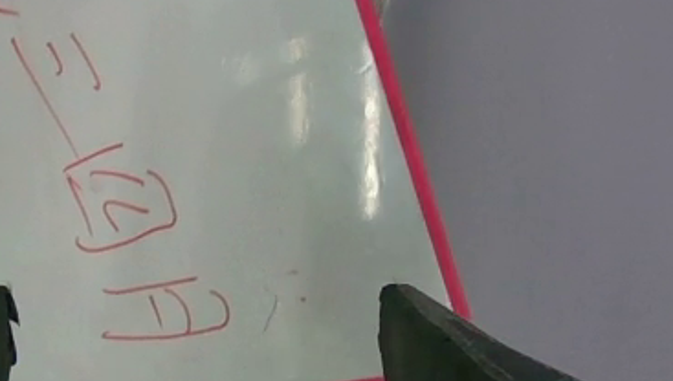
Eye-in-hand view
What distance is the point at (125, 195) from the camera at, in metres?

0.369 m

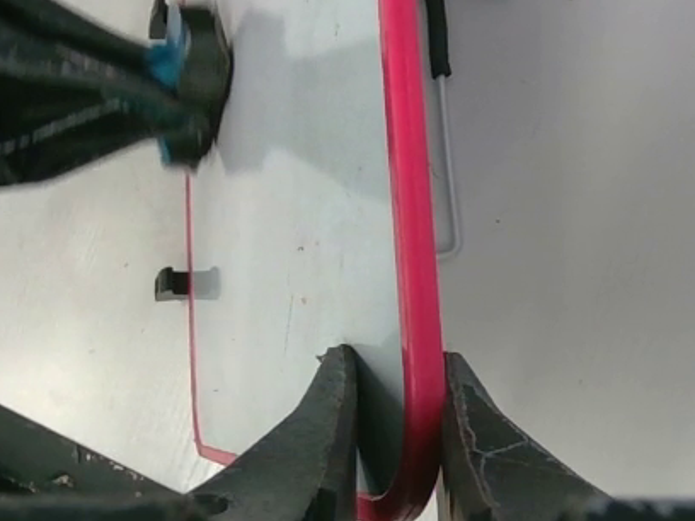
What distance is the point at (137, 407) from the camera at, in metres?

0.430 m

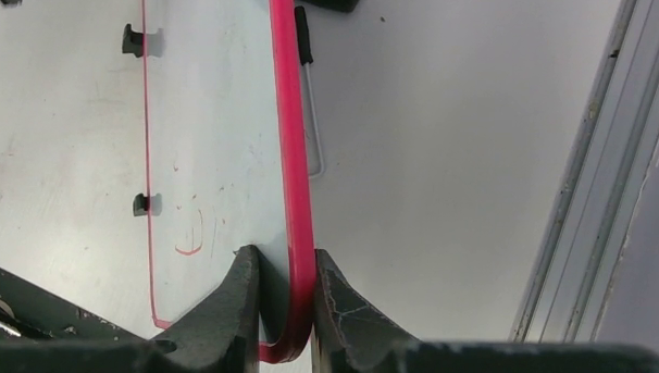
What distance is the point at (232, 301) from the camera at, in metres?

0.096 m

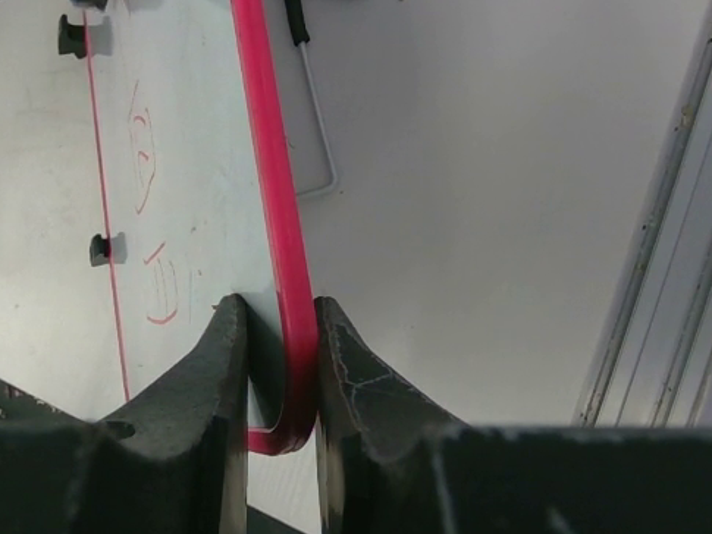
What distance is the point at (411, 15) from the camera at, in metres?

0.392 m

